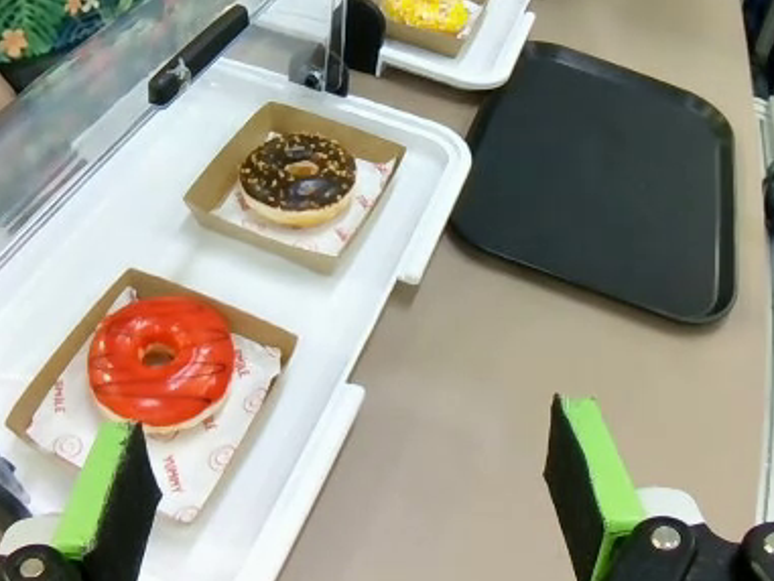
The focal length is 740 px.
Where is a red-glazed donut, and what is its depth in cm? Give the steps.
Pixel: (161, 356)
Opposite edges: (88, 363), (234, 363)
Apparent size = 234 - 88 = 146 px
Actual size: about 9.3 cm
Depth = focal length * actual size / apparent size = 740 * 9.3 / 146 = 47.1 cm
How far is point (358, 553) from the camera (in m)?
0.40
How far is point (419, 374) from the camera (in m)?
0.49
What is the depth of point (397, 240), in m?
0.57
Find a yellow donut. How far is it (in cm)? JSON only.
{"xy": [423, 3], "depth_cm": 78.0}
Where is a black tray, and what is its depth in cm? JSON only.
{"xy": [600, 185], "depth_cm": 64.4}
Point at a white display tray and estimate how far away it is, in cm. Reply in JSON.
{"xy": [212, 569], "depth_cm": 38.2}
